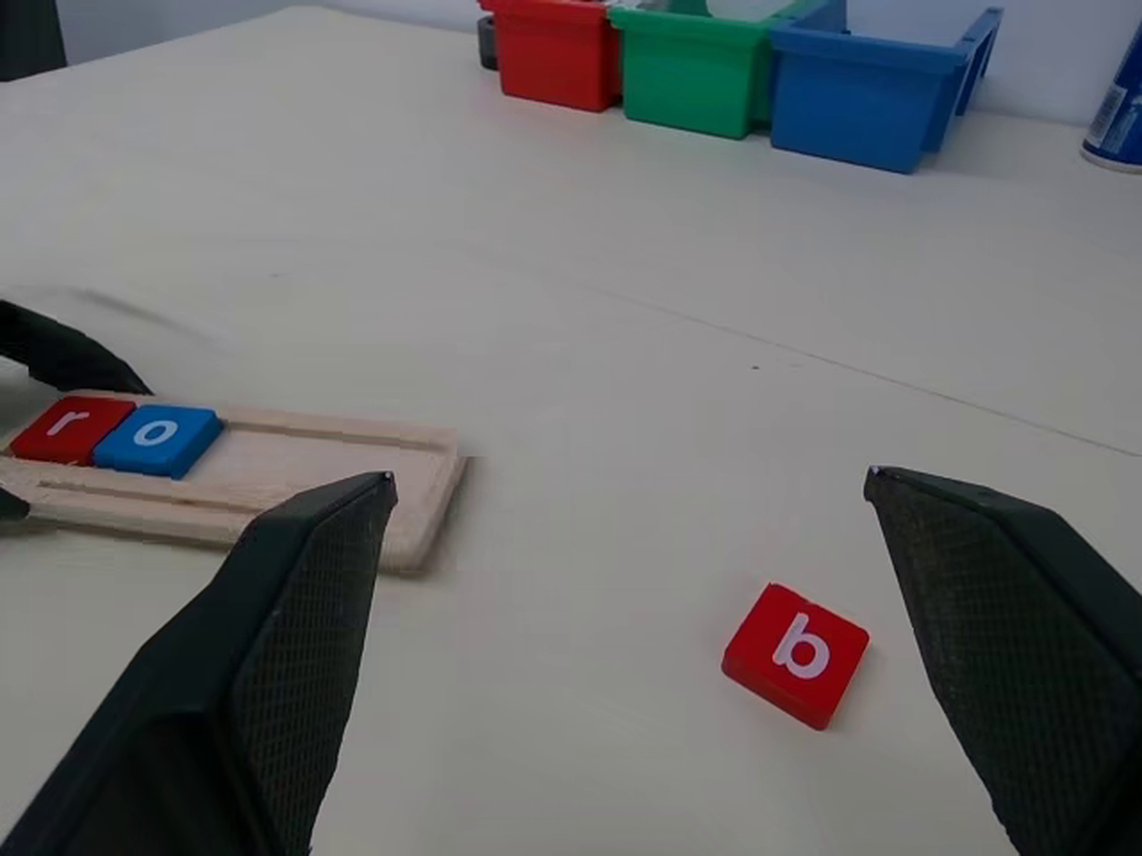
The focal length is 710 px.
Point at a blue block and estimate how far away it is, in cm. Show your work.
Pixel: (161, 441)
Opposite edges: (107, 436), (209, 445)
Apparent span = sqrt((209 - 107)^2 + (445 - 436)^2) = 102 px
Real span ≈ 3.5 cm
Distance = focal length * real span / apparent span = 710 * 3.5 / 102 = 24.4 cm
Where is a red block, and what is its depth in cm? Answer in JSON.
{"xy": [794, 651], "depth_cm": 19.1}
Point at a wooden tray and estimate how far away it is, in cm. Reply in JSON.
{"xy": [272, 453], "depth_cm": 25.9}
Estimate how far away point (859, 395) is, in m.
0.29
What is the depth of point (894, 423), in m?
0.27
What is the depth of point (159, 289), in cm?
35.2
